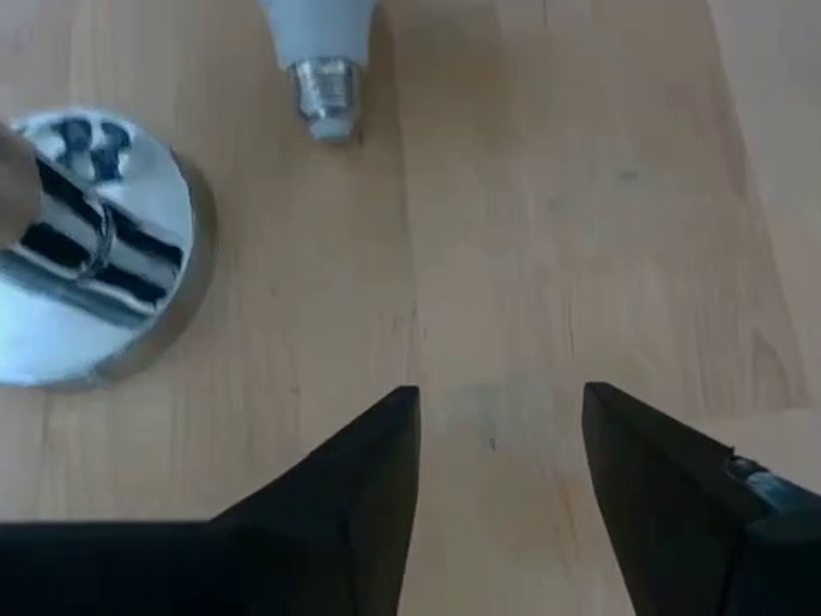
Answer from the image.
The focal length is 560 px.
<question>Quick one: in the image, is the silver socket disc seen at (x=14, y=336) right of the bulb seen at (x=318, y=26) or left of it? Answer in JSON.</question>
<answer>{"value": "left"}</answer>
<question>In the wrist camera image, which vertical direction is the bulb seen at (x=318, y=26) from the silver socket disc seen at (x=14, y=336)? Reply with down or up. Answer in JSON.</question>
<answer>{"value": "up"}</answer>
